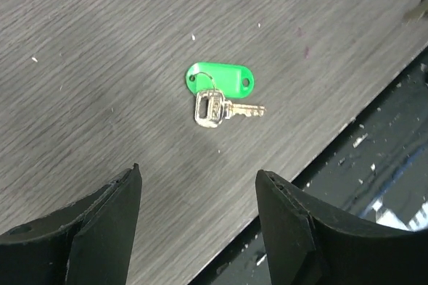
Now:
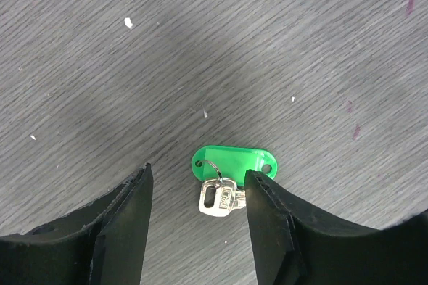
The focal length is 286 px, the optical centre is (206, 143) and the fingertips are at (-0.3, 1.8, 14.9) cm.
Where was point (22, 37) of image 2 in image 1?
out of view
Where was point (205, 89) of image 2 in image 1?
[192, 15]
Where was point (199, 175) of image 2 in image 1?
[193, 89]
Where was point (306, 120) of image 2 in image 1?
[270, 42]
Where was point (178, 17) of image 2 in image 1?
out of view
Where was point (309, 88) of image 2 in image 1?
[270, 17]
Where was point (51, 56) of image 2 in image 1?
out of view
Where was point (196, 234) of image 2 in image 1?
[193, 146]
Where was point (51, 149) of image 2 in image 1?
[53, 70]
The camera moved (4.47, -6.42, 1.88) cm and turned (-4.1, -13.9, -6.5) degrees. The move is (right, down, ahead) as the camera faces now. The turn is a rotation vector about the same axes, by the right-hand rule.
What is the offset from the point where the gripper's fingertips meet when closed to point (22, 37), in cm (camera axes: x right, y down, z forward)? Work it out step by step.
Match in image 1: out of view, so can't triangulate
Depth ≈ 14.4 cm
Right of the camera = (x - centre x) · depth / focal length = (22 - 206) · 14.4 / 286 = -9.3 cm
Down from the camera = (y - centre y) · depth / focal length = (37 - 143) · 14.4 / 286 = -5.3 cm
Offset = (right, down, depth) - fingertips = (-9.3, -5.3, 14.4) - (-0.3, 1.8, 14.9) = (-9.0, -7.1, -0.5) cm
Between the fingers? no
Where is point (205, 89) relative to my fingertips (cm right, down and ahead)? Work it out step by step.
Match in image 1: (192, 15)
Lens distortion: small
With the camera's turn undone = (192, 15) rotated by (4.1, 13.9, 6.5) degrees = (280, -11)
Disparity in y = -11 - 89 = -100 px
Pixels from centre = -11 - 143 = -154 px
Depth = (focal length · move down - pixels from centre · move ahead) / disparity = (286 · (-6.42) - (-154) · 1.88) / (-100) = (-1836.12 - (-289.52)) / (-100) = -1546.6 / (-100) = 15.5 cm
Right of the camera = (x - centre x) · depth / focal length = (205 - 206) · 15.5 / 286 = -0.1 cm
Down from the camera = (y - centre y) · depth / focal length = (89 - 143) · 15.5 / 286 = -2.9 cm
Offset = (right, down, depth) - fingertips = (-0.1, -2.9, 15.5) - (-0.3, 1.8, 14.9) = (0.2, -4.7, 0.6) cm
Between the fingers? no
